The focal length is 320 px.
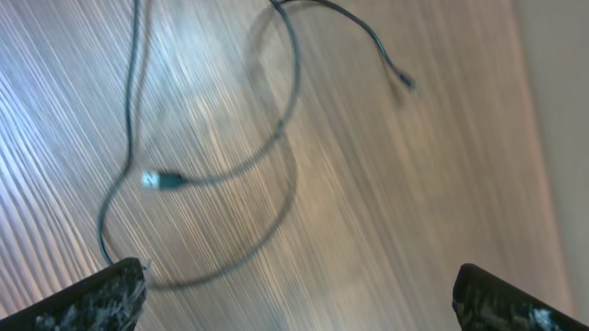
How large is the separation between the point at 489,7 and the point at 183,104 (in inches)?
14.04

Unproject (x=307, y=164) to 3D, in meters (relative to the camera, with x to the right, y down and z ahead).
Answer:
(0.013, -0.001, 0.319)

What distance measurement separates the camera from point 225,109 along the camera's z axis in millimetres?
292

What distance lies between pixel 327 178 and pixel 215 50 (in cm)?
16.0

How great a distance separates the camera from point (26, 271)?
0.857 feet

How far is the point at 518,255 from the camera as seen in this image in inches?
16.17

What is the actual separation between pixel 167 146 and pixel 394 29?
253 millimetres

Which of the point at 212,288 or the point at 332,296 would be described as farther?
the point at 332,296

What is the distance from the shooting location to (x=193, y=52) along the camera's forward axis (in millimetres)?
280

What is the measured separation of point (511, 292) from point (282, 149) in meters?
0.249

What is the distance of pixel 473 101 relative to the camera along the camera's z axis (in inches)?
14.50

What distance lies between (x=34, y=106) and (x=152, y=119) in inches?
3.32

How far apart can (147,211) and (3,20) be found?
0.176 meters

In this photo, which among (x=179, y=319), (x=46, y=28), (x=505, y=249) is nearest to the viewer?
(x=46, y=28)

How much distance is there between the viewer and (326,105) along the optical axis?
318 mm

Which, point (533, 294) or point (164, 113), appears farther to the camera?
point (533, 294)

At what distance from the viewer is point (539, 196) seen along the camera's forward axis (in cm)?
41.2

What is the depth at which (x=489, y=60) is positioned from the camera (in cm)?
36.9

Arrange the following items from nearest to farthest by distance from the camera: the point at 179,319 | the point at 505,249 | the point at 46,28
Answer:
the point at 46,28 < the point at 179,319 < the point at 505,249

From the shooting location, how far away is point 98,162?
0.268 m

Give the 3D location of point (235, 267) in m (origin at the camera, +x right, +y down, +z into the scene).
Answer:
(-0.056, 0.097, 0.308)

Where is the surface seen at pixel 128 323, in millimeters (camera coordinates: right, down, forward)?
(-45, 43, 89)

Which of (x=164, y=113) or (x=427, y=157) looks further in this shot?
(x=427, y=157)
